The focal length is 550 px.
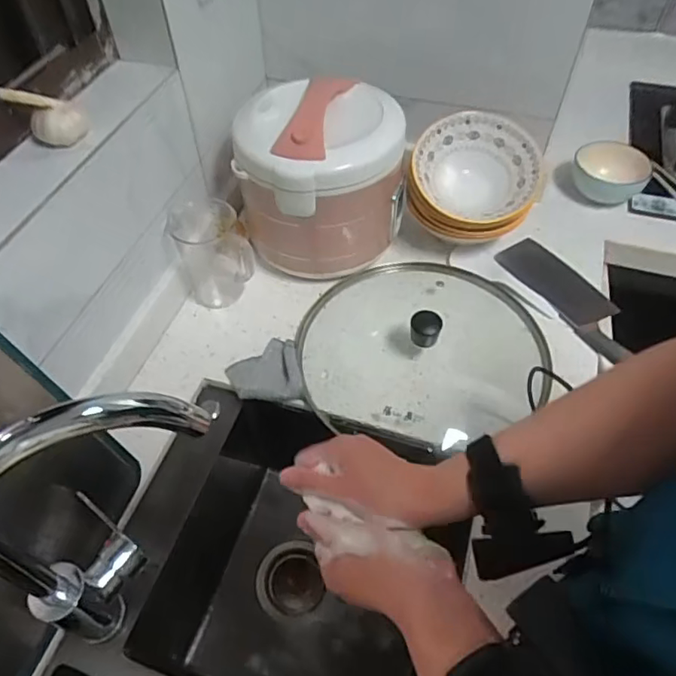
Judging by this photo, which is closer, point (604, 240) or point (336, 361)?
point (336, 361)

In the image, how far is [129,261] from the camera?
70.5 cm

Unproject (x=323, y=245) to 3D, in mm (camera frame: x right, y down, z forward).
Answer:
(-21, -127, 754)

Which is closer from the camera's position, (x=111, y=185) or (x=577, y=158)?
(x=111, y=185)

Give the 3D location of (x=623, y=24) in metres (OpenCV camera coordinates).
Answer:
(0.574, -0.632, 1.131)

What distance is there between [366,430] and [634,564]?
0.395 m

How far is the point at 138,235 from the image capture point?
717 mm

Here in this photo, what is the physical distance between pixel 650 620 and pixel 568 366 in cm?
50.4

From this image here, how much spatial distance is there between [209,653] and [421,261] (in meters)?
0.612

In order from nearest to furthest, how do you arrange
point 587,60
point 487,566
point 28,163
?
point 487,566
point 28,163
point 587,60

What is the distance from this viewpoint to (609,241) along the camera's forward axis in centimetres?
86.8

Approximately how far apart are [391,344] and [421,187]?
0.731 feet

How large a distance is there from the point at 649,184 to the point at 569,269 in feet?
0.687

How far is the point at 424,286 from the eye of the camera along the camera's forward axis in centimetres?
81.8

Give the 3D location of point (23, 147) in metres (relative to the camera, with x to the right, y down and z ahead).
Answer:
(-0.339, -0.205, 0.579)

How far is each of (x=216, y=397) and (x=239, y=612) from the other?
0.290m

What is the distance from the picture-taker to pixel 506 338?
762 millimetres

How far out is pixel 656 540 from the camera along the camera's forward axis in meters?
0.310

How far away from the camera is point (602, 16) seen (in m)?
1.109

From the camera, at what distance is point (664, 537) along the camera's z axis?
30.6 cm

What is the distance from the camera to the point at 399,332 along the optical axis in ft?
2.514

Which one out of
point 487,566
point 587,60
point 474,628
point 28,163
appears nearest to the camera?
point 474,628

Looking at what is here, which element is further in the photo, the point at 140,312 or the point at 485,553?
the point at 140,312
